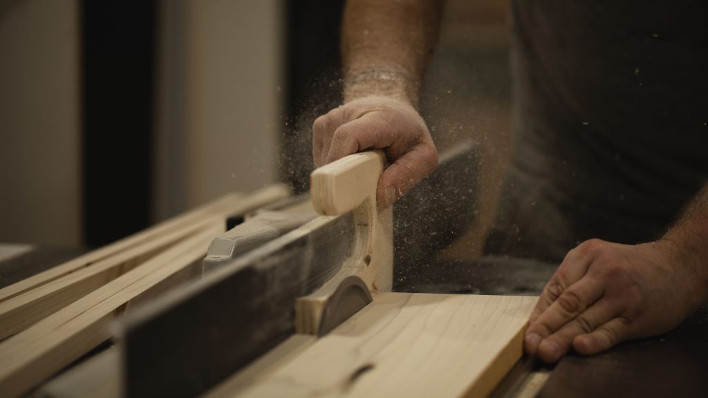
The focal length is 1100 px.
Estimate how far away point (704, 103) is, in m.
1.242
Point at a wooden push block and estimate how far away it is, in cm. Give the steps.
Position in the image: (366, 242)
Opposite edges: (325, 332), (364, 153)
Size in the image = sqrt((364 - 325)**2 + (332 - 153)**2) = 183 px
Actual size ~ 16.0 cm
Depth = focal length * actual size / size in the image = 1100 * 16.0 / 183 = 96.2 cm
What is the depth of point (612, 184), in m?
1.369
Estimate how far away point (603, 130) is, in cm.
135.8
